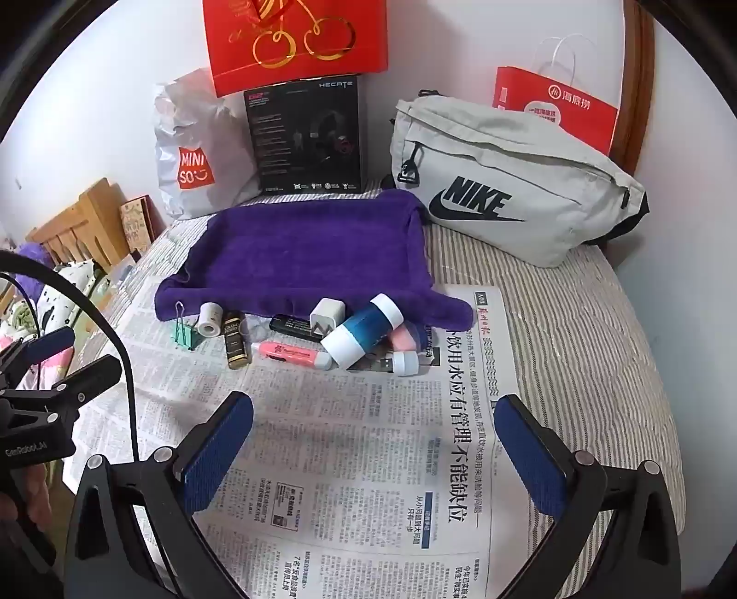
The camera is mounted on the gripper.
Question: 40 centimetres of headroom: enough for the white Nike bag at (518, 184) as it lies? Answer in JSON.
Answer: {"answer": true}

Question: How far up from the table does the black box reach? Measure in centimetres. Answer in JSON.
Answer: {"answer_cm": 22.1}

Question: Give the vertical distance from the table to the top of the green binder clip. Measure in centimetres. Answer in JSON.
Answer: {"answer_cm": 1.9}

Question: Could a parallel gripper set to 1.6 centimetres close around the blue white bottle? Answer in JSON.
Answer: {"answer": false}

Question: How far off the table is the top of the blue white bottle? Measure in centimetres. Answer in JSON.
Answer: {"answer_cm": 4.7}

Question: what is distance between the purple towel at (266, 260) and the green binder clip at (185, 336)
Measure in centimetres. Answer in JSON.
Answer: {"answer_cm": 15.7}

